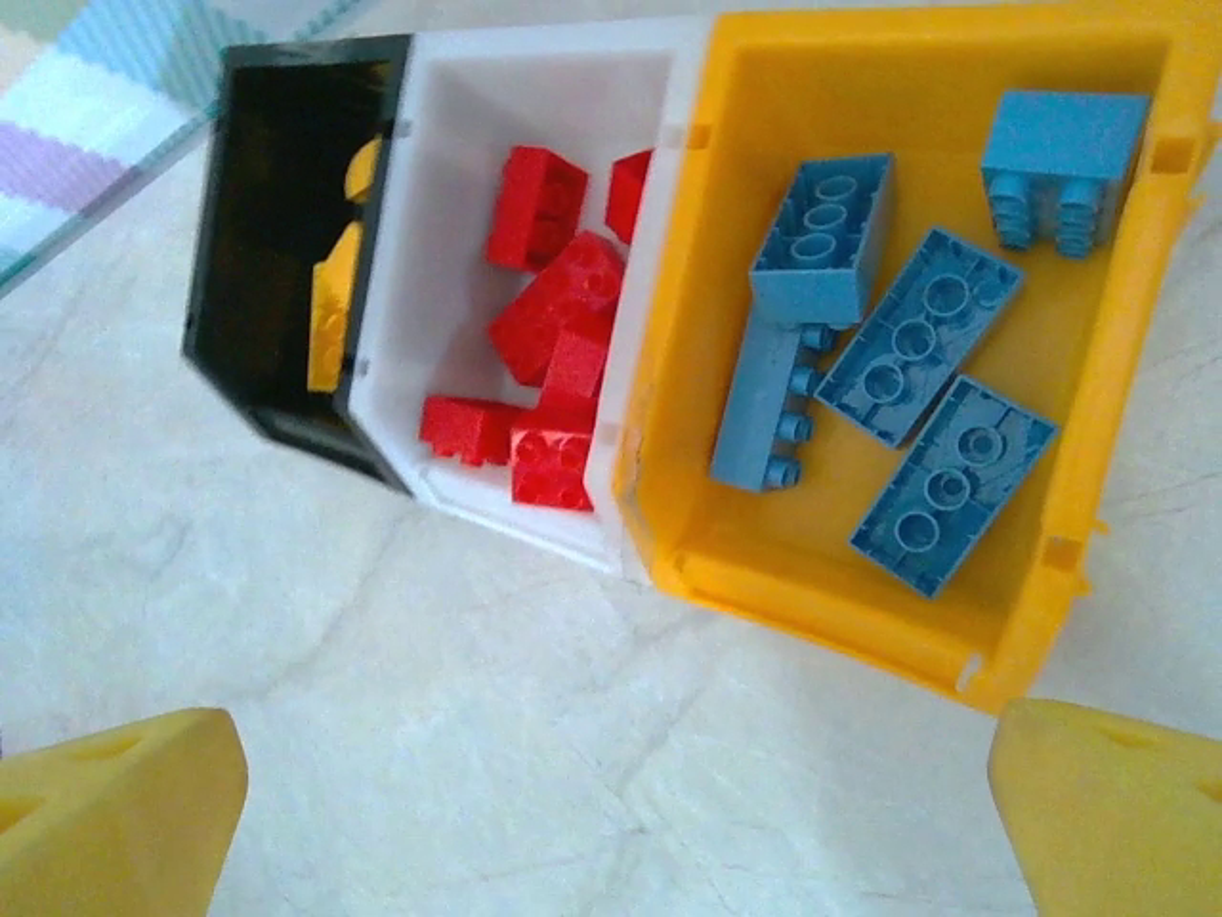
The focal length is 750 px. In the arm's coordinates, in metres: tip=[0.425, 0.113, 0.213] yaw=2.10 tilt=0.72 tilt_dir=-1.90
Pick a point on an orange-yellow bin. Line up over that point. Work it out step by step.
Orange-yellow bin: at (842, 595)
Going straight down, the gripper lands at: (867, 605)
Error right in the image: about -0.007 m
Error up in the image: about 0.002 m
Image right, in the arm's axes = (cos(yaw), sin(yaw)) = (cos(2.10), sin(2.10)) = (-0.505, 0.863)
Image up, in the arm's axes = (-sin(yaw), cos(yaw)) = (-0.863, -0.505)
Move = error right * image right + error up * image up = -0.007 * (-0.505, 0.863) + 0.002 * (-0.863, -0.505) = (0.002, -0.007) m
New position = tip + move = (0.425, 0.113) + (0.002, -0.007) = (0.427, 0.106) m
Length of the move = sqrt(0.002^2 + (-0.007)^2) = 0.007 m
Lined up already (within 0.02 m)? 0.007 < 0.02, so yes
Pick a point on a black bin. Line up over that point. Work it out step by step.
Black bin: at (258, 249)
Going straight down, the gripper lands at: (867, 605)
Error right in the image: about -0.273 m
Error up in the image: about 0.156 m
Image right, in the arm's axes = (cos(yaw), sin(yaw)) = (cos(2.10), sin(2.10)) = (-0.505, 0.863)
Image up, in the arm's axes = (-sin(yaw), cos(yaw)) = (-0.863, -0.505)
Move = error right * image right + error up * image up = -0.273 * (-0.505, 0.863) + 0.156 * (-0.863, -0.505) = (0.003, -0.314) m
New position = tip + move = (0.425, 0.113) + (0.003, -0.314) = (0.428, -0.201) m
Length of the move = sqrt(0.003^2 + (-0.314)^2) = 0.314 m
Lined up already (within 0.02 m)? 0.314 >= 0.02, so no
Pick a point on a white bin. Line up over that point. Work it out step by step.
White bin: at (451, 115)
Going straight down, the gripper lands at: (867, 605)
Error right in the image: about -0.138 m
Error up in the image: about 0.178 m
Image right, in the arm's axes = (cos(yaw), sin(yaw)) = (cos(2.10), sin(2.10)) = (-0.505, 0.863)
Image up, in the arm's axes = (-sin(yaw), cos(yaw)) = (-0.863, -0.505)
Move = error right * image right + error up * image up = -0.138 * (-0.505, 0.863) + 0.178 * (-0.863, -0.505) = (-0.084, -0.209) m
New position = tip + move = (0.425, 0.113) + (-0.084, -0.209) = (0.341, -0.096) m
Length of the move = sqrt((-0.084)^2 + (-0.209)^2) = 0.225 m
Lined up already (within 0.02 m)? 0.225 >= 0.02, so no
